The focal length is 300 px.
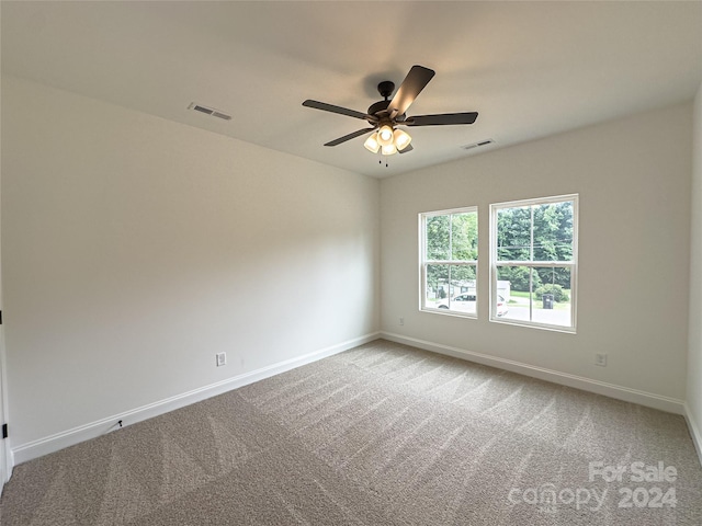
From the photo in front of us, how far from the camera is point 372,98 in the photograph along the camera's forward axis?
239 cm

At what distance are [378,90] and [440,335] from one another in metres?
3.25

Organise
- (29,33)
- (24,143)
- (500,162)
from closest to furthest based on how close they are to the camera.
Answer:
(29,33) < (24,143) < (500,162)

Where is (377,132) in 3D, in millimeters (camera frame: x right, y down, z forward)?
(200, -975, 2205)

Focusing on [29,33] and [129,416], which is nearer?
[29,33]

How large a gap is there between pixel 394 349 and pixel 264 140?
328cm

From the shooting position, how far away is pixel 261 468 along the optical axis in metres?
1.99

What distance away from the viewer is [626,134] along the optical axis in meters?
2.77

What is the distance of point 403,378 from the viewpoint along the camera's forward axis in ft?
11.0

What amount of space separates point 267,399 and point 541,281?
3256 mm

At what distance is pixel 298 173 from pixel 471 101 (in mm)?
2145

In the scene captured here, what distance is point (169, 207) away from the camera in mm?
2742

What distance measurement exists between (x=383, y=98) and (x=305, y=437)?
9.04 ft

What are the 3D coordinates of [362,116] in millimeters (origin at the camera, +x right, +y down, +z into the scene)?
(81, -1028, 2080)

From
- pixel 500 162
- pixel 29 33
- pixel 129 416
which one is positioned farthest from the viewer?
pixel 500 162

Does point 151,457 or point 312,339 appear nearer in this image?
point 151,457

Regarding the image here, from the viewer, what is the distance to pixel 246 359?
3.28 meters

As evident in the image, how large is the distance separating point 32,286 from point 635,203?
16.4 ft

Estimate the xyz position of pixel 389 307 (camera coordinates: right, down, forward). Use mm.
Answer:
(637, 727, 4852)

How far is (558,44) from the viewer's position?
1.80 m

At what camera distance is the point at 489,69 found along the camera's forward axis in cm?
205

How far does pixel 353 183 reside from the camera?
177 inches

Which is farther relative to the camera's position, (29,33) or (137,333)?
(137,333)
